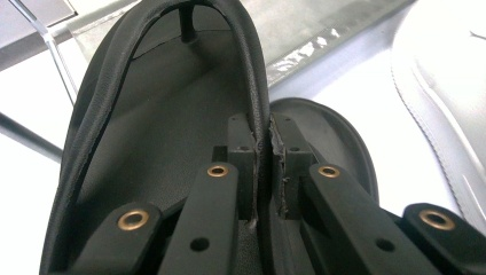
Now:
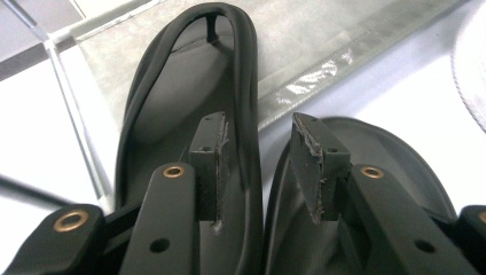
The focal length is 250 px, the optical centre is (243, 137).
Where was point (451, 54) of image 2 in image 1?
[390, 48]
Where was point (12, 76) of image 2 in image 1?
[14, 65]
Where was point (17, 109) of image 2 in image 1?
[22, 94]
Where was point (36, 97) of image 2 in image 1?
[38, 84]
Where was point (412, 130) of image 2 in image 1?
[354, 109]
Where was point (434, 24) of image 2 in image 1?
[381, 23]
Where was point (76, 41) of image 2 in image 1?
[72, 35]
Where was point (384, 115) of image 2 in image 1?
[334, 97]
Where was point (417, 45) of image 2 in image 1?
[366, 40]
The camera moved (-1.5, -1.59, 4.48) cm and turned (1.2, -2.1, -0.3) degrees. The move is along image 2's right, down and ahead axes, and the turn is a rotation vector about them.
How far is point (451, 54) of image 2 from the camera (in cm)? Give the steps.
Match in image 1: (390, 48)
Lens distortion: small
Corrected for the turn = (390, 48) rotated by (-1.2, 2.1, 0.3) degrees = (402, 53)
Parallax in x = 402 − 451 = -49 px
Pixels from centre = 402 − 243 = 159 px
Depth = (focal length × move right − pixels from centre × move ahead) ÷ parallax = (250 × (-1.5) − 159 × 4.48) ÷ (-49) = (-375 − 712.32) ÷ (-49) = -1087.32 ÷ (-49) = 22.2 cm
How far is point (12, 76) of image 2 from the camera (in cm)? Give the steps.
Match in image 1: (14, 65)
Lens distortion: small
Corrected for the turn = (14, 65) rotated by (-1.2, 2.1, 0.3) degrees = (32, 72)
Parallax in x = 32 − 12 = 20 px
Pixels from centre = 32 − 243 = -211 px
Depth = (focal length × move right − pixels from centre × move ahead) ÷ parallax = (250 × (-1.5) − (-211) × 4.48) ÷ 20 = (-375 − (-945.28)) ÷ 20 = 570.28 ÷ 20 = 28.5 cm
